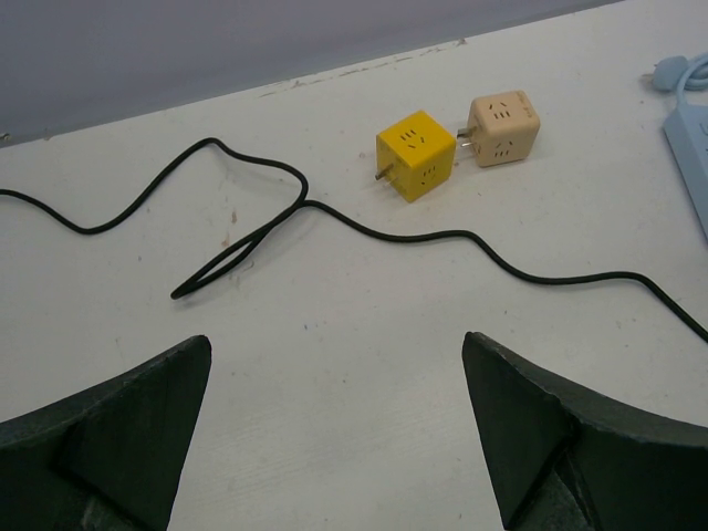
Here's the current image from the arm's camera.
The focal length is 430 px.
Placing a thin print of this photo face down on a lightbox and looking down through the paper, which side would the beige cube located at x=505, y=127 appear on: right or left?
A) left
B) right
A)
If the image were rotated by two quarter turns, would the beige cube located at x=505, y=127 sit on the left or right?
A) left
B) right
A)
